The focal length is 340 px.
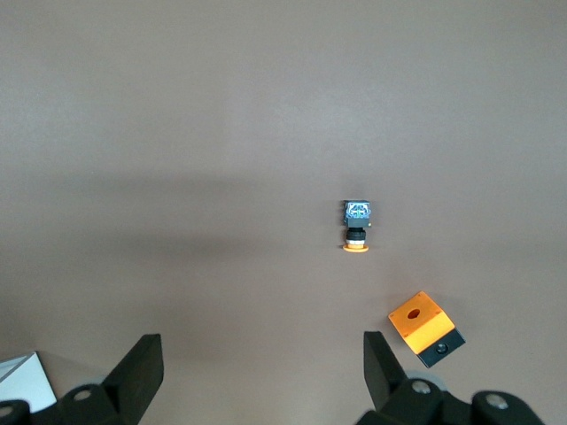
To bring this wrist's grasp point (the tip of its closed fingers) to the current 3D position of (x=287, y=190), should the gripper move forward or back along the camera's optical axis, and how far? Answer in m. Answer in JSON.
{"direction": "forward", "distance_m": 0.359}

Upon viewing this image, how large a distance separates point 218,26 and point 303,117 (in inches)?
6.78

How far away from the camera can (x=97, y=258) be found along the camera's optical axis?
0.534 m

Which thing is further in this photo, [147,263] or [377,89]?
[147,263]

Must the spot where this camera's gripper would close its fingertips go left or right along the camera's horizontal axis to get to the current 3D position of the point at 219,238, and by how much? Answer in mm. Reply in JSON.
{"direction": "left", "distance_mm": 92}

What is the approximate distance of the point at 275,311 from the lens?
55.9 cm

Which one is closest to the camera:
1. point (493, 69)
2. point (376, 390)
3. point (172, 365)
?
point (376, 390)

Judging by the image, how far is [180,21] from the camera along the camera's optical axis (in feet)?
1.551

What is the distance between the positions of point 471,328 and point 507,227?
0.179 m

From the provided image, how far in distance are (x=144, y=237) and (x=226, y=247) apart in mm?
127

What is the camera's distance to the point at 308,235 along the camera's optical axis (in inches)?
21.13

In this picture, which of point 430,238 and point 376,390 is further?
point 430,238

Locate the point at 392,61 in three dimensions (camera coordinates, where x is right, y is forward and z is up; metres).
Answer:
(0.153, 0.491, 0.220)

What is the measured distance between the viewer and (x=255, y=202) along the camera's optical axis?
1.721 ft

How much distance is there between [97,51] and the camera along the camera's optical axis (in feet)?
1.567

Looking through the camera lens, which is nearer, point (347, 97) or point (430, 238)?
point (347, 97)

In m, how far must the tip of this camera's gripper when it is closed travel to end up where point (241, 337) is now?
0.432

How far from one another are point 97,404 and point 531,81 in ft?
2.072

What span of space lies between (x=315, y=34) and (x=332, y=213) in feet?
0.855

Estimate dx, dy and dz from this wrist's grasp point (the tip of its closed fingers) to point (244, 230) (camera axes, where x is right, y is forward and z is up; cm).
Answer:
(-5.2, 36.9, 3.4)

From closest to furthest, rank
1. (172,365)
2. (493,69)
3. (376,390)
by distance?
(376,390) < (493,69) < (172,365)

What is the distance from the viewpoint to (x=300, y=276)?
0.549 meters

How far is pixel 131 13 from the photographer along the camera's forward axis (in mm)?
469

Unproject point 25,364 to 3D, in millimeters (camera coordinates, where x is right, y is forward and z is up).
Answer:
(-406, 529, -235)

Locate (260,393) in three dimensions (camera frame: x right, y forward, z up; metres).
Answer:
(-0.044, 0.587, -0.310)

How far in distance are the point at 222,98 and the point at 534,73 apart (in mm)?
459

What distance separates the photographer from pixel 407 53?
0.489m
